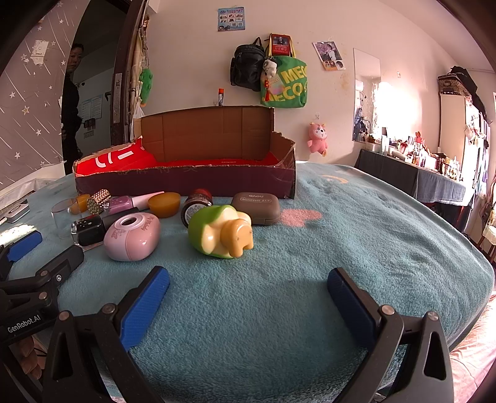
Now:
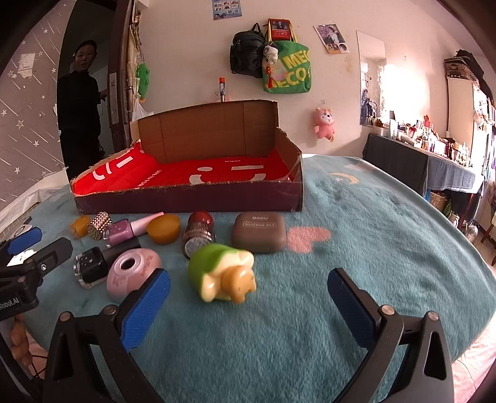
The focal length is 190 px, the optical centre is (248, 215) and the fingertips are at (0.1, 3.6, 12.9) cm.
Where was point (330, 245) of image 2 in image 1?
[322, 222]
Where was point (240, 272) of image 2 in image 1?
[240, 224]
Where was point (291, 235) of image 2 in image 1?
[284, 214]
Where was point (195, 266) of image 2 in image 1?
[196, 221]
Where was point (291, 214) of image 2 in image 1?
[284, 200]
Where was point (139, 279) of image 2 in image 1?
[139, 233]
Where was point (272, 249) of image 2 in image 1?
[267, 220]
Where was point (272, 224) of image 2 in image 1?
[268, 200]
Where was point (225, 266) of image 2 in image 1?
[225, 219]
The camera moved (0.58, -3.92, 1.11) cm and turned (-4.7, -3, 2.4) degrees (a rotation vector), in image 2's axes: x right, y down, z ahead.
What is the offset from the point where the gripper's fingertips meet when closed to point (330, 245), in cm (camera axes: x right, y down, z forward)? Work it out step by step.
Same point in image 1: (322, 222)
Lens distortion: small
With the camera's turn undone = (322, 222) rotated by (4.7, 3, -2.4) degrees = (334, 203)
Parallax in y = 203 − 245 = -42 px
Pixels from centre = 203 − 215 = -12 px
Depth = (focal length × move down − pixels from centre × move ahead) ÷ parallax = (190 × (-3.92) − (-12) × 1.11) ÷ (-42) = (-744.8 − (-13.32)) ÷ (-42) = -731.48 ÷ (-42) = 17.4 cm
Right of the camera ≈ 8.1 cm
Down from the camera ≈ 3.0 cm
Offset = (right, down, depth) − fingertips = (8.1, 3.0, 17.4) − (0.1, 3.6, 12.9) = (8.0, -0.6, 4.5) cm
If I closed now, would that point be between the fingertips? no
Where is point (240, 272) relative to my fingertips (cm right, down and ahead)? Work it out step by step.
Same point in image 1: (240, 224)
Lens distortion: small
With the camera's turn undone = (240, 224) rotated by (4.7, 3, -2.4) degrees = (250, 209)
Parallax in y = 209 − 272 = -63 px
Pixels from centre = 209 − 215 = -6 px
Depth = (focal length × move down − pixels from centre × move ahead) ÷ parallax = (190 × (-3.92) − (-6) × 1.11) ÷ (-63) = (-744.8 − (-6.66)) ÷ (-63) = -738.14 ÷ (-63) = 11.7 cm
Right of the camera = (x − centre x) × depth ÷ focal length = (240 − 248) × 11.7 ÷ 190 = -0.5 cm
Down from the camera = (y − centre y) × depth ÷ focal length = (272 − 215) × 11.7 ÷ 190 = 3.5 cm
Offset = (right, down, depth) − fingertips = (-0.5, 3.5, 11.7) − (0.1, 3.6, 12.9) = (-0.6, -0.1, -1.2) cm
If I closed now, would that point be between the fingertips? yes
